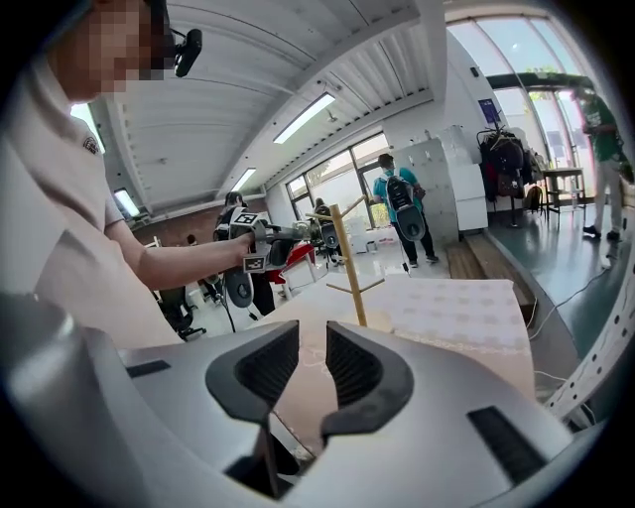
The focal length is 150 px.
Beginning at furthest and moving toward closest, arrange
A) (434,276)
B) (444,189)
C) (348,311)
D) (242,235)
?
1. (444,189)
2. (434,276)
3. (348,311)
4. (242,235)

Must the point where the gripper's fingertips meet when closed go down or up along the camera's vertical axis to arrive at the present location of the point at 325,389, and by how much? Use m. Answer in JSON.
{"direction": "down", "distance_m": 0.232}

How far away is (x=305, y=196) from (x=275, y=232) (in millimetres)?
4931

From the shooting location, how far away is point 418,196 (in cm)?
167.1

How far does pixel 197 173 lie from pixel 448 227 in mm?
5414

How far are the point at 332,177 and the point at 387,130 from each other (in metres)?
1.977

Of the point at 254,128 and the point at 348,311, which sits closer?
the point at 348,311

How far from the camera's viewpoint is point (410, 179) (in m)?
1.667

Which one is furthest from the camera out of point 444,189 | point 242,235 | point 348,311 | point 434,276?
point 444,189

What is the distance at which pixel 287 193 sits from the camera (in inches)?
201.70

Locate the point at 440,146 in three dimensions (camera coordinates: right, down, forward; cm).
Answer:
(205.7, -173.8, 176.7)

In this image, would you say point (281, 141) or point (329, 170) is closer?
point (281, 141)

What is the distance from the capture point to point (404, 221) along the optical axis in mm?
1816

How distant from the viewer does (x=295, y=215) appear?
5.335 metres

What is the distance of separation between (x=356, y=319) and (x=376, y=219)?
12.479 ft

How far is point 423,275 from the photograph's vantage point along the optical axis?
1.799 m

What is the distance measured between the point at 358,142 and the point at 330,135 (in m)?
0.730

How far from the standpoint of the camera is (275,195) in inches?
209.75

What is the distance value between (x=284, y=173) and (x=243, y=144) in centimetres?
235.9

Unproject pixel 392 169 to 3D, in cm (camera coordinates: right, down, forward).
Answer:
(104.9, -112.6, 179.2)

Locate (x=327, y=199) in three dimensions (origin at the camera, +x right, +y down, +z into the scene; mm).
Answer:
(364, -1584, 4522)

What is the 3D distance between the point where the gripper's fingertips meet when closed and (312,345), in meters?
0.347

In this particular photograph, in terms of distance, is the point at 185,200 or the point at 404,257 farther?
the point at 185,200

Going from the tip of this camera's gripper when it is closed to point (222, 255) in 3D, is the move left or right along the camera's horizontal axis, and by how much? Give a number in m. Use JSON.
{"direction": "left", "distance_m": 0.205}

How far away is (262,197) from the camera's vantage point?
5.555m

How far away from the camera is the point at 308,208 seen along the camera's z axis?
5.090 metres

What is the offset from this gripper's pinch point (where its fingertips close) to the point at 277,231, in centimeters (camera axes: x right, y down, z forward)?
(-9.7, -10.5, 28.8)
